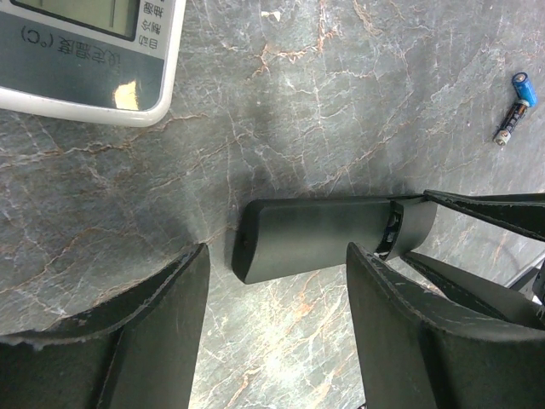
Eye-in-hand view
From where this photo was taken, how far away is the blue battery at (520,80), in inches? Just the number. 11.3
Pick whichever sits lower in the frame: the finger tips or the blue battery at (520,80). the finger tips
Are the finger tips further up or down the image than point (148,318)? up
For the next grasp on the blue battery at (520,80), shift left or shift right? right
